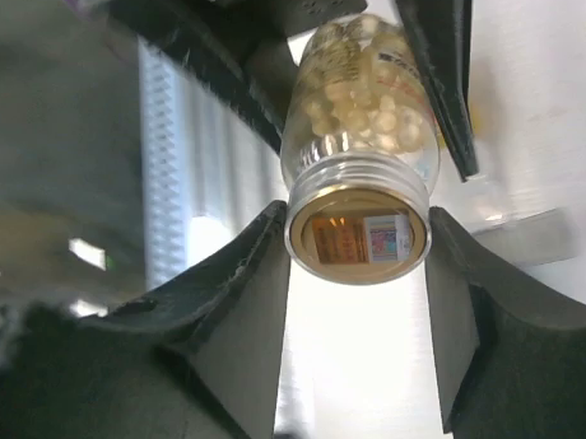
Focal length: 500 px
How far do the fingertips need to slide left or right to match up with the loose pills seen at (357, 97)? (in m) 0.001 m left
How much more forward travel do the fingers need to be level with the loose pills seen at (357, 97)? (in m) 0.026 m
